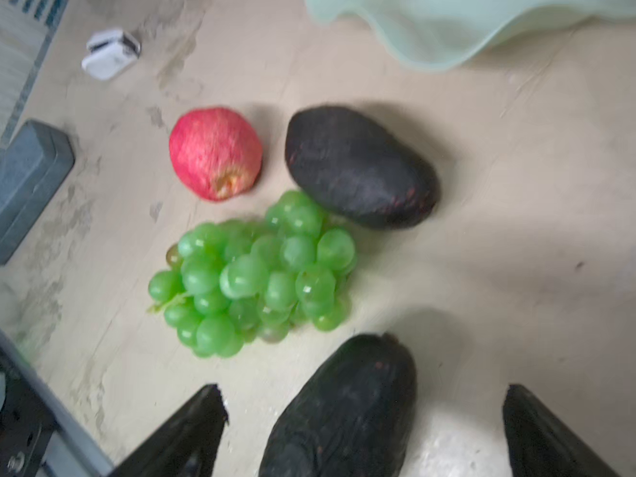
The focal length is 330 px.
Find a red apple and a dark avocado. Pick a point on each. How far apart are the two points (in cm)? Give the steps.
Red apple: pixel (215, 146), depth ~ 20.2 cm
Dark avocado: pixel (354, 169), depth ~ 15.4 cm
Gap in the image plane ~ 9.0 cm
Depth gap = 20.2 - 15.4 = 4.8 cm
Total distance = sqrt(gap in the image plane**2 + depth gap**2) = sqrt(9.0**2 + 4.8**2) = 10.2 cm
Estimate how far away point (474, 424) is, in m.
0.153
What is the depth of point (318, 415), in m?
0.130
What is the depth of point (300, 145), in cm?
16.7
